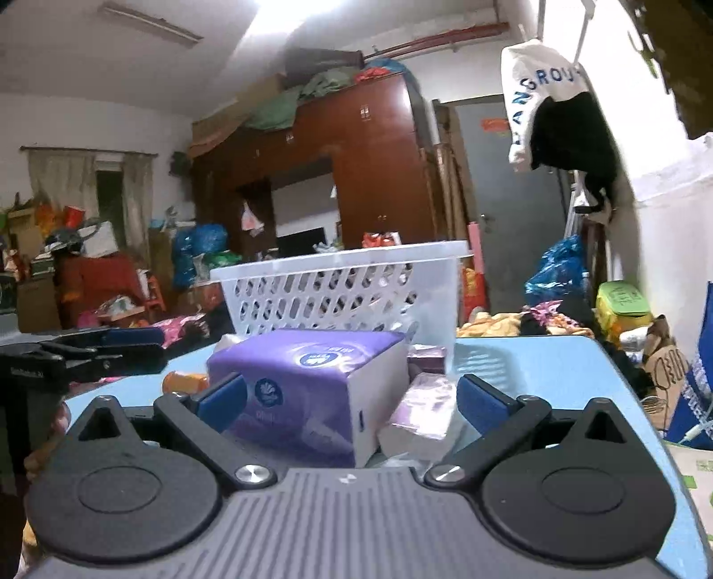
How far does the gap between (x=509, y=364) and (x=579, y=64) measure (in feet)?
5.029

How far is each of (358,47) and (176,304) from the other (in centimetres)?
336.9

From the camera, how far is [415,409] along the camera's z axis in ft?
0.642

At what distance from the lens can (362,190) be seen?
102.47 inches

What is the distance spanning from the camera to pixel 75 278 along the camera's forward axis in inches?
86.08

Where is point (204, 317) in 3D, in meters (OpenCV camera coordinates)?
(-0.742, 0.099, 1.545)

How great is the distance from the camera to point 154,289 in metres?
3.227

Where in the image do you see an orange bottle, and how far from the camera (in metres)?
(185, 381), 0.243 metres

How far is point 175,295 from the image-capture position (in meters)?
3.271

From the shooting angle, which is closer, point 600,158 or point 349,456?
point 349,456

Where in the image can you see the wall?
(645, 126)

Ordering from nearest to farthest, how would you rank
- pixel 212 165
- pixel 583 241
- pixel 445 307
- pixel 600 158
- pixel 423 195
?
pixel 445 307, pixel 600 158, pixel 583 241, pixel 423 195, pixel 212 165

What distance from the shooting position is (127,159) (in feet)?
9.969

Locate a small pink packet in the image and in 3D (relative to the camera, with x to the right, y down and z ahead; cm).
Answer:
[421, 410], at (4.2, 6.9, 19.4)

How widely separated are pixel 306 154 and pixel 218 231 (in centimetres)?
119.6

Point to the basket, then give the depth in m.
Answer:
(343, 290), 0.300 m

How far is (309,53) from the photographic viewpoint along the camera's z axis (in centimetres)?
263.1

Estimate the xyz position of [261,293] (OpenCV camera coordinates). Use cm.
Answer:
(-9.3, -0.5, 33.0)

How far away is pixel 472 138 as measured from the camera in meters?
2.395

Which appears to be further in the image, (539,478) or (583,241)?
(583,241)

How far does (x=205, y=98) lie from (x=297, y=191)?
1.879 meters
